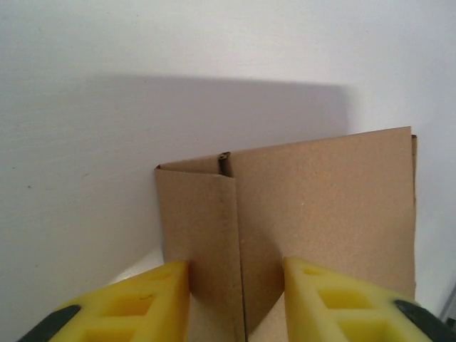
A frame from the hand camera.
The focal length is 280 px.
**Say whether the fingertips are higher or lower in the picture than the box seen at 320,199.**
Lower

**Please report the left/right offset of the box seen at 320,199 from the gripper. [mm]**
34 mm right

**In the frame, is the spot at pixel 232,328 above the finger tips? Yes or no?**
No

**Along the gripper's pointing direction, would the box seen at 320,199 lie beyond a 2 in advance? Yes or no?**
No

